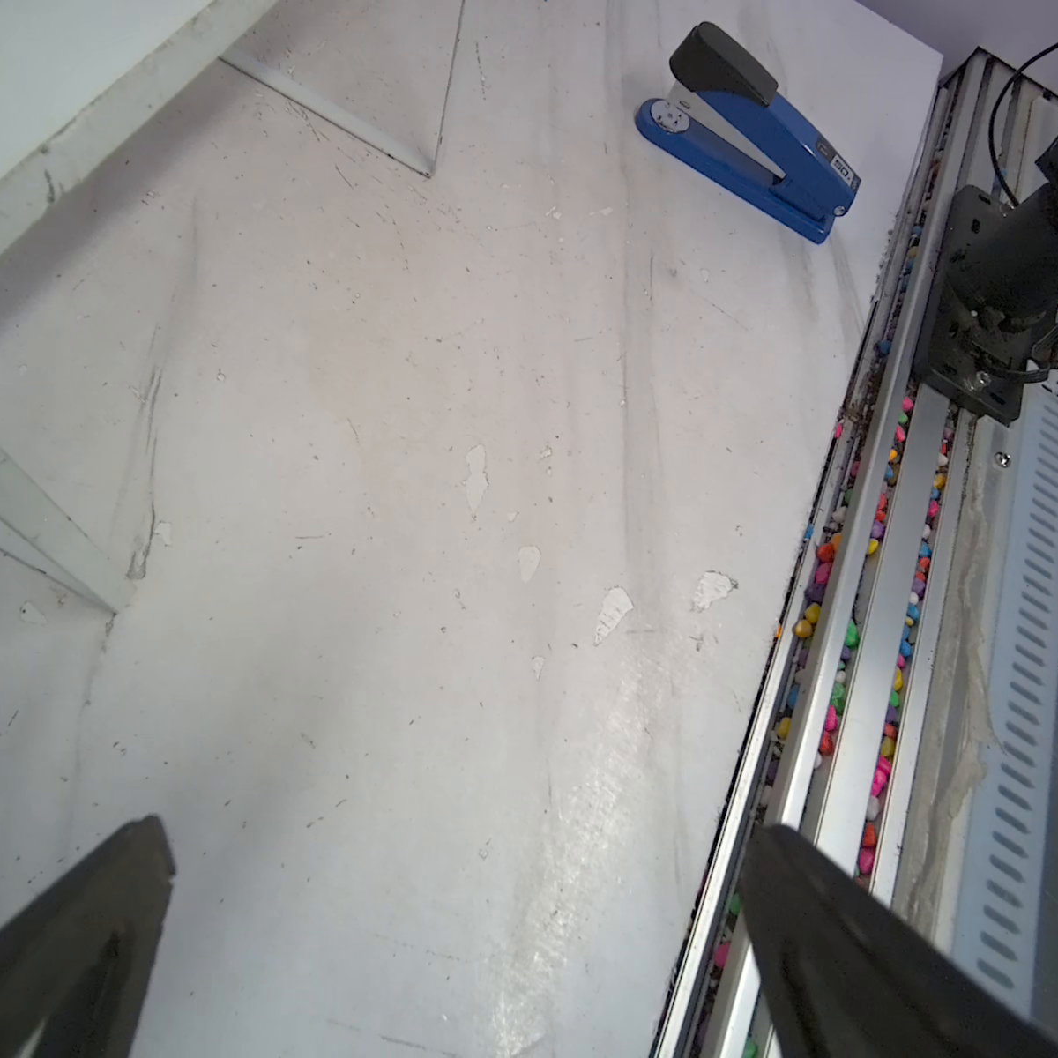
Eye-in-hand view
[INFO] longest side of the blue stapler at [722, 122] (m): 0.137
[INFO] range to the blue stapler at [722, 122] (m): 0.394
